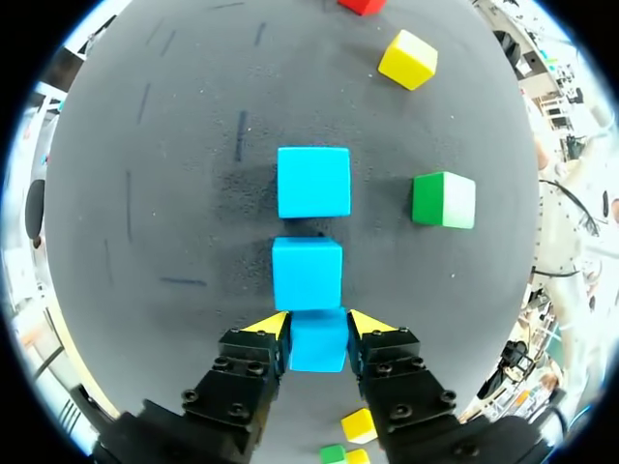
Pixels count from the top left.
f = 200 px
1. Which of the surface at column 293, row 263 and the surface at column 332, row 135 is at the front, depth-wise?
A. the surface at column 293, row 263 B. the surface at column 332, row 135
A. the surface at column 293, row 263
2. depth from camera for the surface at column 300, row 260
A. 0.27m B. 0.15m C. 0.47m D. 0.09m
D. 0.09m
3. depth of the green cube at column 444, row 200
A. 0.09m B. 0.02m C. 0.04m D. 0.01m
A. 0.09m
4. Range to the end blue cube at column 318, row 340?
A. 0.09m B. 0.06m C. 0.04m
A. 0.09m
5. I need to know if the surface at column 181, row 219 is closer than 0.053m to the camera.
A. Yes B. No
B. No
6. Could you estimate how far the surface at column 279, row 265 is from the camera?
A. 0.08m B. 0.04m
A. 0.08m
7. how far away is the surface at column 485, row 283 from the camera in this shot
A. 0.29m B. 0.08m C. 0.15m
C. 0.15m
